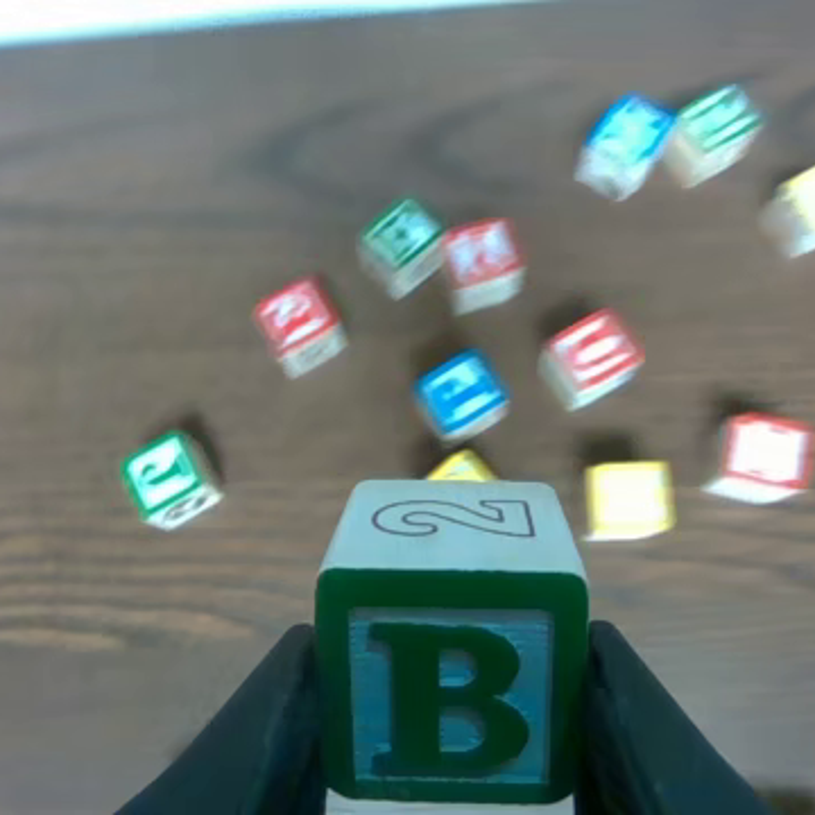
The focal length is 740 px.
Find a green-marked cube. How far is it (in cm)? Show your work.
Location: (451, 578)
Endpoints: (317, 638), (584, 644)
Size in pixels = √((584 − 317)² + (644 − 638)²) = 267 px
True size ≈ 2.9 cm
Distance from the camera = focal length × true size / size in pixels = 740 × 2.9 / 267 = 8.0 cm
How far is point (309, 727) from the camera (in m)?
0.08
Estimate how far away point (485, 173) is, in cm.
39.8
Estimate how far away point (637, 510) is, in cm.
31.5
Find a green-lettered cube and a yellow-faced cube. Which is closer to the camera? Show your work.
Green-lettered cube: at (399, 245), depth ≈ 35.6 cm
Yellow-faced cube: at (632, 494), depth ≈ 31.6 cm
Compare the depths: 31.6 < 35.6
Closer to the camera: yellow-faced cube
